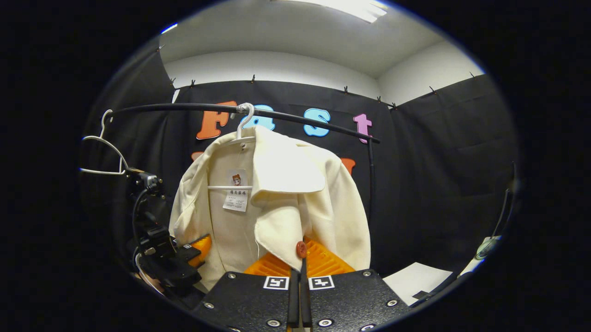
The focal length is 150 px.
In this picture, how far from the camera is the spot at pixel column 222, row 68? Give it in metres.
1.213 m
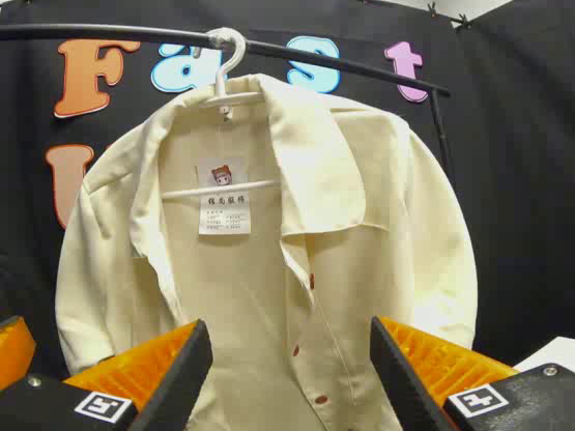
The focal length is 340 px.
In this picture, how far from the camera is the spot at pixel column 564, row 203? Give it in metres.
0.916 m
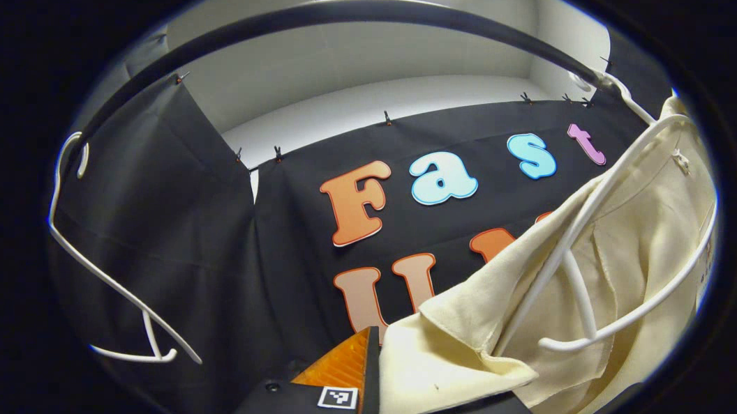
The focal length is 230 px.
In this picture, how far from the camera is the spot at pixel column 282, row 307? Give it in metres.
0.658 m
